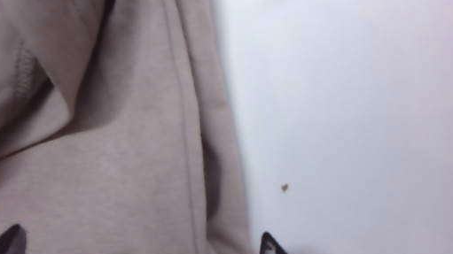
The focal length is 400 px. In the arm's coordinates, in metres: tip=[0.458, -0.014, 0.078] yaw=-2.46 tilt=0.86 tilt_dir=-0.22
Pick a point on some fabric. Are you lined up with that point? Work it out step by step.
Fabric: at (109, 65)
Going straight down, the gripper lands at: (210, 214)
Gap right in the image ≈ -0.040 m
Gap up in the image ≈ 0.046 m
Image right, in the arm's axes = (cos(yaw), sin(yaw)) = (cos(-2.46), sin(-2.46)) = (-0.777, -0.630)
Image up, in the arm's axes = (-sin(yaw), cos(yaw)) = (0.630, -0.777)
Move = gap right × image right + gap up × image up = -0.040 × (-0.777, -0.630) + 0.046 × (0.630, -0.777) = (0.060, -0.011) m
Goal = tip + move = (0.458, -0.014) + (0.060, -0.011) = (0.518, -0.025) m
Distance to move = √(0.060² + (-0.011)²) = 0.061 m
Lined up (within 0.02 m)? 0.061 ≥ 0.02, so no
